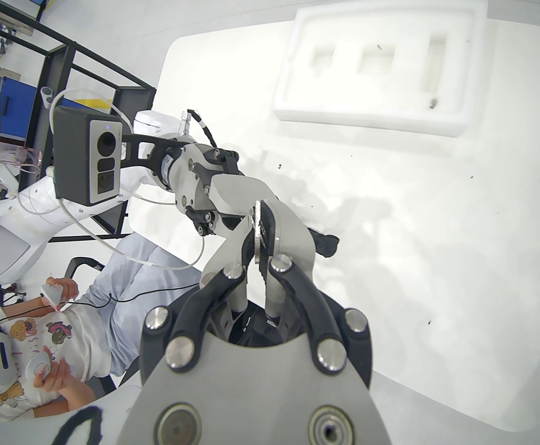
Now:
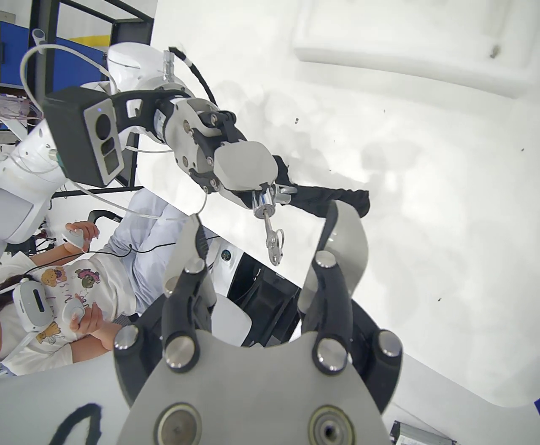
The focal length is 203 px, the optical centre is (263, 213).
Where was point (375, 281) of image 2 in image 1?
[364, 312]
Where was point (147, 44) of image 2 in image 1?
[149, 109]
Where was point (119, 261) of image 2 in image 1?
[96, 313]
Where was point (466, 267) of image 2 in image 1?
[446, 288]
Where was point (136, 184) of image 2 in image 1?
[123, 232]
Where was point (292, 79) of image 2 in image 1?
[274, 134]
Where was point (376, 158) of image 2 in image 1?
[350, 195]
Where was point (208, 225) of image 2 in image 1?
[196, 267]
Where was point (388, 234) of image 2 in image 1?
[370, 262]
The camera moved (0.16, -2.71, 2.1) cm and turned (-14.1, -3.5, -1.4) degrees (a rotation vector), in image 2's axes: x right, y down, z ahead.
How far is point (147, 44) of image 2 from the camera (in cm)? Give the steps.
Same point in image 1: (149, 109)
Lens distortion: too large to triangulate
Estimated depth ≈ 78.2 cm
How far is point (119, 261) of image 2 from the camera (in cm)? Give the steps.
Same point in image 1: (96, 313)
Lens distortion: too large to triangulate
Estimated depth ≈ 79.8 cm
